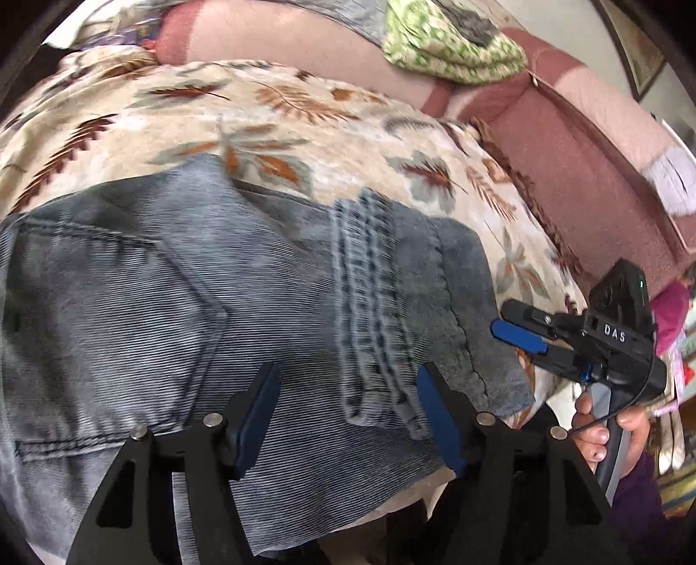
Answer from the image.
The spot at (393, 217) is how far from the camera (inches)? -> about 7.4 inches
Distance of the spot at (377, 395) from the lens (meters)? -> about 0.139 meters
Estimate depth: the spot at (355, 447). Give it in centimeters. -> about 12.4 centimeters
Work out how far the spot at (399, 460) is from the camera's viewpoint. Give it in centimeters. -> about 12.7 centimeters
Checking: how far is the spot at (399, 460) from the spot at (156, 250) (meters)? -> about 0.173 meters
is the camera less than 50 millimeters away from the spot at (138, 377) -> no
